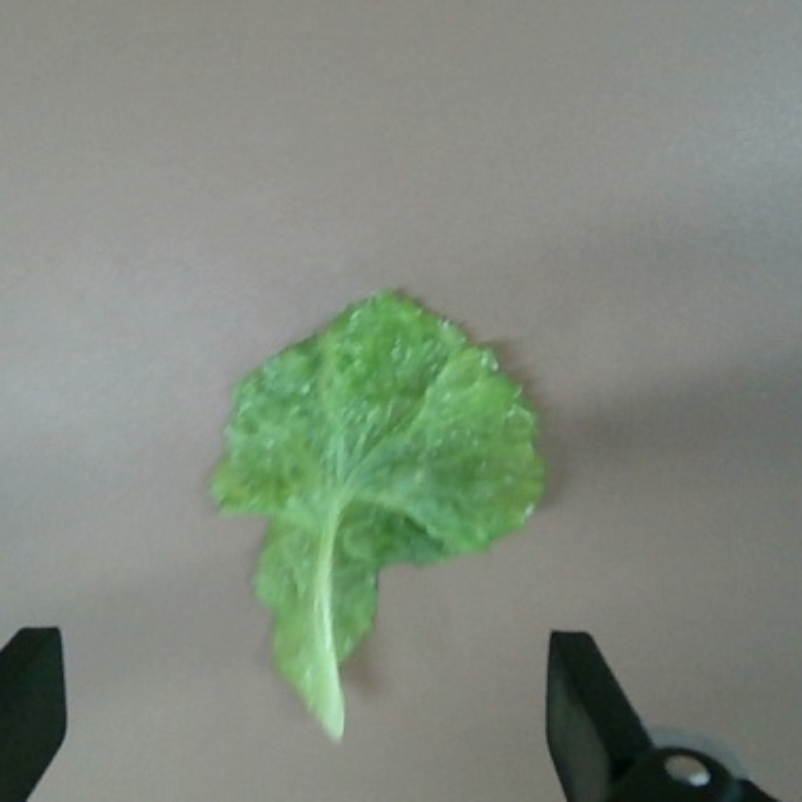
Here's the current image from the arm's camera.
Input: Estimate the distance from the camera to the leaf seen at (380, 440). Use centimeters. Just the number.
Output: 32.3
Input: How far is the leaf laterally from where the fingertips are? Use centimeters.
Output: 1.9 right
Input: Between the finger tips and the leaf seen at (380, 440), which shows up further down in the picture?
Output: the finger tips
